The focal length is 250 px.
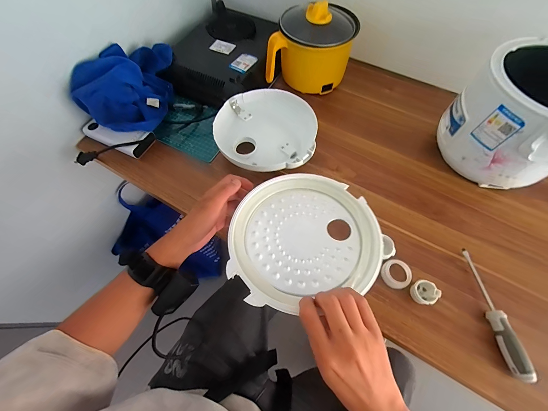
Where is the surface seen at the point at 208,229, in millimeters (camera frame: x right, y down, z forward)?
(-94, 34, 353)

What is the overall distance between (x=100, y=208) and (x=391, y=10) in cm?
95.3

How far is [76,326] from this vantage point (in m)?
0.322

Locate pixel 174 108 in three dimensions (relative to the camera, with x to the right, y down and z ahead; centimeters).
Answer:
(-23.7, -23.2, 59.2)

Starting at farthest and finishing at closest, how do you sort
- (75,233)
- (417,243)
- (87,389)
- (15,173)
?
(75,233) → (15,173) → (417,243) → (87,389)

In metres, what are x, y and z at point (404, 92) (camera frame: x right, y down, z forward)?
(0.331, -0.287, 0.630)

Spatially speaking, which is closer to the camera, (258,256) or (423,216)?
(258,256)

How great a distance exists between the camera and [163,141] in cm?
55.5

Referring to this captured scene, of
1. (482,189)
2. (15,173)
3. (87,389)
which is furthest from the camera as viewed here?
(15,173)

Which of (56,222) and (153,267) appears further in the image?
(56,222)

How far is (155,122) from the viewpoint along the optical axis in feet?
1.774

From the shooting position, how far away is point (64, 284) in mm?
818

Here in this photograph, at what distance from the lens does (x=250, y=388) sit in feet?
1.505

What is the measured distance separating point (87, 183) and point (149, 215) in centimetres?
26.6

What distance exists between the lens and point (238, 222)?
0.350 metres

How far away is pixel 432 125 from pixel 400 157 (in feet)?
0.414

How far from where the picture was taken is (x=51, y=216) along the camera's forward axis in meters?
0.655

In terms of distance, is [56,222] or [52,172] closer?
[56,222]

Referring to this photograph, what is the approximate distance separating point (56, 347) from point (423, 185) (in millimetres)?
643

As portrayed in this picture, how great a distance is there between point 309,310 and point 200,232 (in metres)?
0.183

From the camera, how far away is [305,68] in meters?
0.567

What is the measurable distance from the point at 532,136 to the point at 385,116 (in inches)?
11.31

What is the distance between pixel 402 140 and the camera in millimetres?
566
